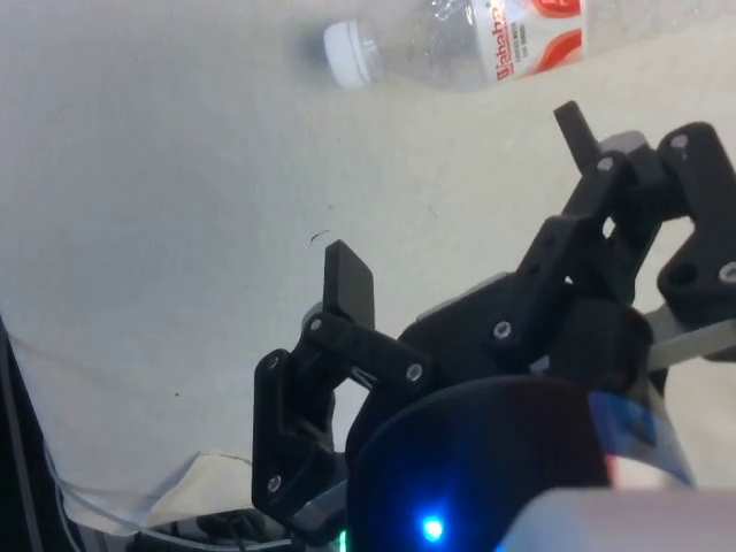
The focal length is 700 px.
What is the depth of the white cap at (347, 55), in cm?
35.0
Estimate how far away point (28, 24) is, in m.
0.376
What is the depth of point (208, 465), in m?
0.664
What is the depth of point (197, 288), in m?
0.511
